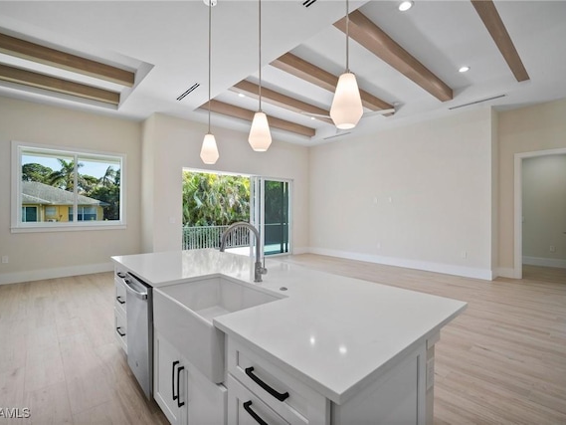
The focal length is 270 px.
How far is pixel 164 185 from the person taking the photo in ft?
17.1

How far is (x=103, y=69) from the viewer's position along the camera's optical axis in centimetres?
373

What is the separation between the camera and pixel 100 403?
1787mm

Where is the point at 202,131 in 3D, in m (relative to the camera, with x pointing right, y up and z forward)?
(-1.69, 1.69, 5.70)

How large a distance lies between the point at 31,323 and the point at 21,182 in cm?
285

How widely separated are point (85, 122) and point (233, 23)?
13.4ft

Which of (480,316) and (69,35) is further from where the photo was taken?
(480,316)

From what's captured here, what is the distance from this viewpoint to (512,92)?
423 centimetres

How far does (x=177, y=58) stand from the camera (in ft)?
10.3

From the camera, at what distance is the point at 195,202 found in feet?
30.4

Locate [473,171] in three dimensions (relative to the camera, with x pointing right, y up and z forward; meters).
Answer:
(3.43, 0.74, 4.98)

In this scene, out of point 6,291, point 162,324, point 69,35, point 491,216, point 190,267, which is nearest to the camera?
point 162,324

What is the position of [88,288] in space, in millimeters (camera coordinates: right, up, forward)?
(-3052, -1181, 4240)

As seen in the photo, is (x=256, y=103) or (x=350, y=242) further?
(x=350, y=242)

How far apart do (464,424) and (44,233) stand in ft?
20.1

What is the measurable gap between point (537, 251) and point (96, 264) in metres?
9.32

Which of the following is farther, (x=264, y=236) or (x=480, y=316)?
(x=264, y=236)

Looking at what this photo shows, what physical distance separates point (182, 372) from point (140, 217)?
5.02 m

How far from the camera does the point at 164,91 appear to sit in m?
4.07

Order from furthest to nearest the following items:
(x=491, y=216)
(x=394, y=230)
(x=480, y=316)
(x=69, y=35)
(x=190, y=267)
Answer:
(x=394, y=230), (x=491, y=216), (x=480, y=316), (x=69, y=35), (x=190, y=267)

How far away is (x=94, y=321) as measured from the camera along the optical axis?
303 cm

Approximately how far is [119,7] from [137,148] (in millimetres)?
3662

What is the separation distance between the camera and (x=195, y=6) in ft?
7.68
